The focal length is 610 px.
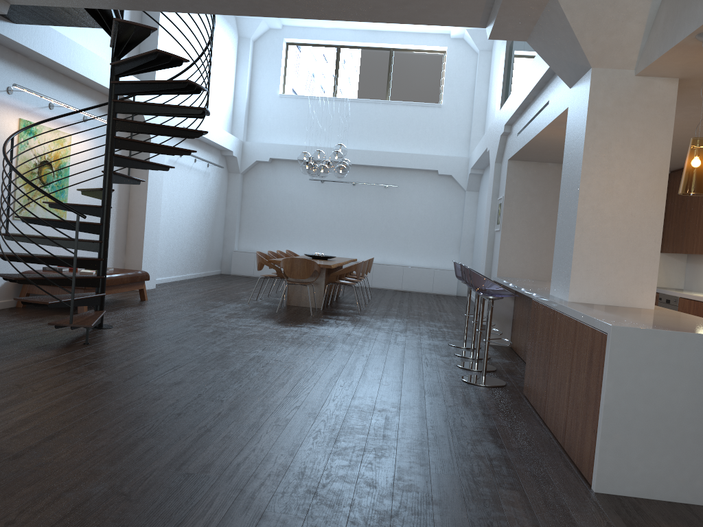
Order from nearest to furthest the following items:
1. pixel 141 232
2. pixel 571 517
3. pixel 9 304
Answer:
1. pixel 571 517
2. pixel 9 304
3. pixel 141 232

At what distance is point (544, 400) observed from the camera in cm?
435

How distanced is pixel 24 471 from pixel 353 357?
3.61m

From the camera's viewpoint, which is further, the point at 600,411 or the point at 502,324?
the point at 502,324

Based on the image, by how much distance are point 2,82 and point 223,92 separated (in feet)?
25.6

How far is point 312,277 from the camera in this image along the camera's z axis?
9.87 metres

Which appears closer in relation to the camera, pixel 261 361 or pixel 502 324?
pixel 261 361

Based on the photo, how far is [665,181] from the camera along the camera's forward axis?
4319 millimetres

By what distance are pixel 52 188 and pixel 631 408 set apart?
7.43 metres

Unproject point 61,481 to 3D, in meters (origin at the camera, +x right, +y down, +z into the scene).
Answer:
(-1.29, 0.97, 2.70)

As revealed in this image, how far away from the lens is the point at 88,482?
2721 millimetres

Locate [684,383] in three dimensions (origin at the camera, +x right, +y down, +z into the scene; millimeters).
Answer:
(1664, 601, 3039)

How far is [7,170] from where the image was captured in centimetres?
708

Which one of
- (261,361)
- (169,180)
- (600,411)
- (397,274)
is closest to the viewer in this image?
(600,411)

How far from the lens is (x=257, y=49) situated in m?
15.4

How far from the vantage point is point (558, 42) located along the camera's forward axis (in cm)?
449

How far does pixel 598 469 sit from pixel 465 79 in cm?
1313

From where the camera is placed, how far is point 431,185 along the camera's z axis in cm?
1506

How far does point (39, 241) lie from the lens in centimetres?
631

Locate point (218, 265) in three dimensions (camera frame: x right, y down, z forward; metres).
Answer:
(-3.30, 0.04, 15.13)

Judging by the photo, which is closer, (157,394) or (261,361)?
(157,394)

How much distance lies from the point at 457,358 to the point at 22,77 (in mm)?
5995

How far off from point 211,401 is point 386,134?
39.1 feet
